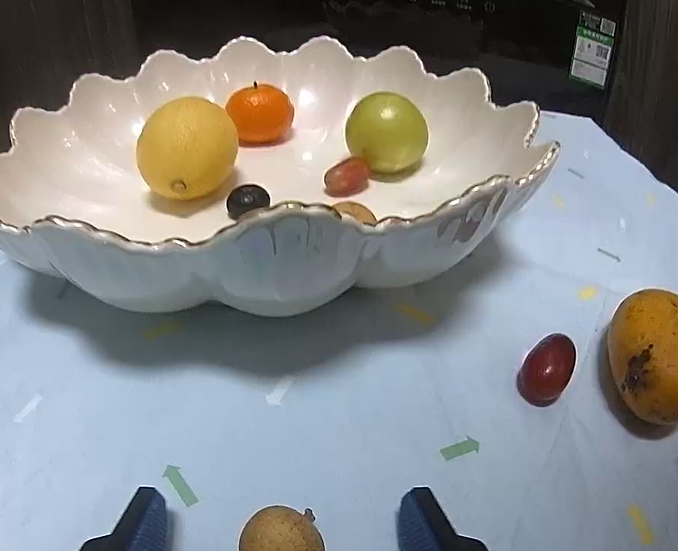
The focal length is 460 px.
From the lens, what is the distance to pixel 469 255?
22.0 centimetres

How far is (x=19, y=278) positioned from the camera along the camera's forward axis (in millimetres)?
194

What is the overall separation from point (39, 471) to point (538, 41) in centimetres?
55.5

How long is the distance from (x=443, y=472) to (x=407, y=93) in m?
0.249

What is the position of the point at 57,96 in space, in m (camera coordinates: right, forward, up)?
(-0.337, 0.473, 0.248)

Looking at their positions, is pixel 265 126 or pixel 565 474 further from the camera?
pixel 265 126

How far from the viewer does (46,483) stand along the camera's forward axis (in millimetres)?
114

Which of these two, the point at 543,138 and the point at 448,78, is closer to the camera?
the point at 448,78

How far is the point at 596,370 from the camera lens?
0.166 metres

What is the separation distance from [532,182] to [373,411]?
0.104m

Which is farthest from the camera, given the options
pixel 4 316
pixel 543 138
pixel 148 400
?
pixel 543 138

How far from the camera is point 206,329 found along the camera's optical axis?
172mm

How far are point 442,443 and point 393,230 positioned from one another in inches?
2.70

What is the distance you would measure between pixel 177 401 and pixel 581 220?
0.835 ft

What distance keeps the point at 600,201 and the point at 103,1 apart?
62.2cm

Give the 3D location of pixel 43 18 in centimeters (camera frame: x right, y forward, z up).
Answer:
(-33.1, 41.2, 33.9)

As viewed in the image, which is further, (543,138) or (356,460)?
(543,138)

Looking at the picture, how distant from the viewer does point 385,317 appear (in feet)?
0.597

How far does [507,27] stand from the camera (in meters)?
0.432

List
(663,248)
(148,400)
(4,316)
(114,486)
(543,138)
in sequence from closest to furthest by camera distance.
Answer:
(114,486) → (148,400) → (4,316) → (663,248) → (543,138)

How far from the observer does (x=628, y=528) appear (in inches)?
4.42

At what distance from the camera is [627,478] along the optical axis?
5.01 inches

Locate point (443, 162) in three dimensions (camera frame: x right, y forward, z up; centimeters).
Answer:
(6.2, 26.3, 6.8)
